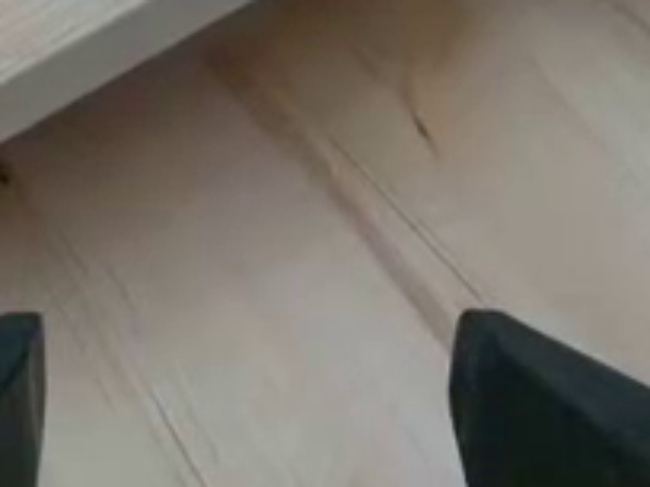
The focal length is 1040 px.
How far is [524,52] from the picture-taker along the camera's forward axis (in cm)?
22.1

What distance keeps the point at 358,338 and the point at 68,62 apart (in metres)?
0.073

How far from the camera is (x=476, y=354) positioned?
104mm

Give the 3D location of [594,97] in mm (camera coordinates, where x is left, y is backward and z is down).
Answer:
(-52, -211, -29)

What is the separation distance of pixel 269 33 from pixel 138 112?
3.6 centimetres

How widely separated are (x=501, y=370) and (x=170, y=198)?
0.424ft

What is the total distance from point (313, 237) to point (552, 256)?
0.044 m

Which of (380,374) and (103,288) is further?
(103,288)

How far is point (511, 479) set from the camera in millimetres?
96

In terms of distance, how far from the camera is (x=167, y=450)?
182mm

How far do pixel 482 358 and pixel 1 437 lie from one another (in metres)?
0.045

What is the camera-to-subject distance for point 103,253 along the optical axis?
0.210 meters

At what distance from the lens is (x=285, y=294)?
0.197m

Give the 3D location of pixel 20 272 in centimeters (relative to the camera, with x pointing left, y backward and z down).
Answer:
(6.4, -21.1, 0.6)

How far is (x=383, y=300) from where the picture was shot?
19.3cm

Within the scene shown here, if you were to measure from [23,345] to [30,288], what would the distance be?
0.120 meters

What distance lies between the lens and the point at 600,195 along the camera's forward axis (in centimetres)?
19.8

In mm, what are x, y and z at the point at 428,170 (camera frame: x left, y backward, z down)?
(-19, -208, -15)

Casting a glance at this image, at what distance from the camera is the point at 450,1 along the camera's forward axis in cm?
23.4
